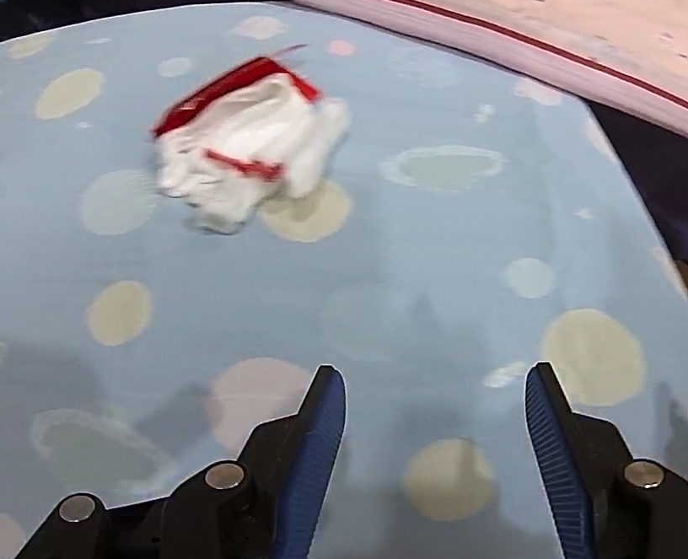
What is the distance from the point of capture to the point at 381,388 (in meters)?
0.214

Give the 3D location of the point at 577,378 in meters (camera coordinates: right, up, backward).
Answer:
(0.105, -0.047, -0.217)

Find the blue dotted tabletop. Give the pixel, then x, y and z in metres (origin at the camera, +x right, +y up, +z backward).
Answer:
(10, 300), at (-0.173, -0.014, -0.227)

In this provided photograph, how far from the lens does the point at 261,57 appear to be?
0.276 metres

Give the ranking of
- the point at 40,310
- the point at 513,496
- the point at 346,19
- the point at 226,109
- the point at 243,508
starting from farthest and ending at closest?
the point at 346,19, the point at 226,109, the point at 40,310, the point at 513,496, the point at 243,508

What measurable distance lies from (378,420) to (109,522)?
143 mm

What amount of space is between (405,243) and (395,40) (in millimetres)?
182

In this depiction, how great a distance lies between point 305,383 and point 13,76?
332 millimetres

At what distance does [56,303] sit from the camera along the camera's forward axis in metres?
0.228

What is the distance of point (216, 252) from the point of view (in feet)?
0.812

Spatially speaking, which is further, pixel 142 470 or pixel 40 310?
pixel 40 310

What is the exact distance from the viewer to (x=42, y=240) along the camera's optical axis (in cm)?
24.6

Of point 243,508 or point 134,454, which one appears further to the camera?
point 134,454

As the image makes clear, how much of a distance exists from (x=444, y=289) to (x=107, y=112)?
23.6 centimetres

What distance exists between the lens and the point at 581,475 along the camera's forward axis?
7.6cm

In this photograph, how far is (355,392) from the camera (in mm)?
213

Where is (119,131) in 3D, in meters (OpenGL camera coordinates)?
(-0.141, 0.086, -0.288)

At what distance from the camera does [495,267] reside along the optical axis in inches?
9.75
